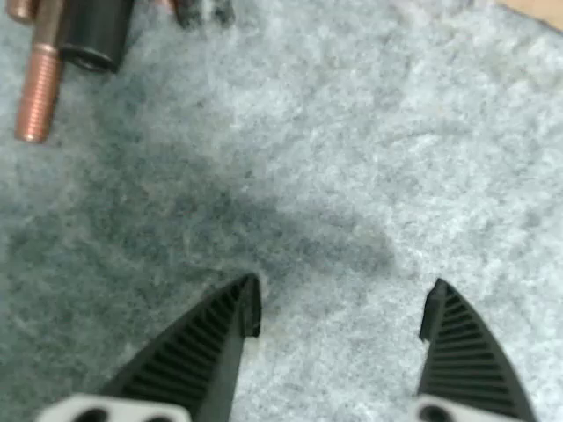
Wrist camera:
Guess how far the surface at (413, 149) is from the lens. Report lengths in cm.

14.6 cm

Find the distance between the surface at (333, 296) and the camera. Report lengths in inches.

5.3 in

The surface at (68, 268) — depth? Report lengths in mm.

124 mm

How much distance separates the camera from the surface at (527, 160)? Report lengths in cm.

15.3 cm

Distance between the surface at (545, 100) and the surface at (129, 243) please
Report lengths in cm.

16.5 cm

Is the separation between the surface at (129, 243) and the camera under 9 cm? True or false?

false

